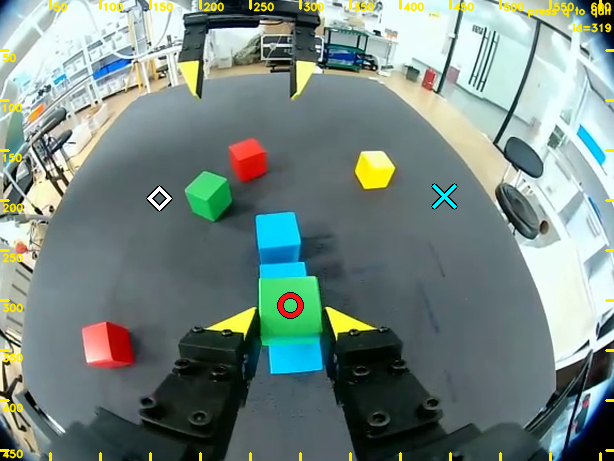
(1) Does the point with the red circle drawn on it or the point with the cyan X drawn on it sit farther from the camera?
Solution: the point with the cyan X drawn on it
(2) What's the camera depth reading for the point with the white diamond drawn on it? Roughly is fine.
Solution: approximately 21 centimetres
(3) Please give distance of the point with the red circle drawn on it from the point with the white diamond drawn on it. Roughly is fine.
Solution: approximately 20 centimetres
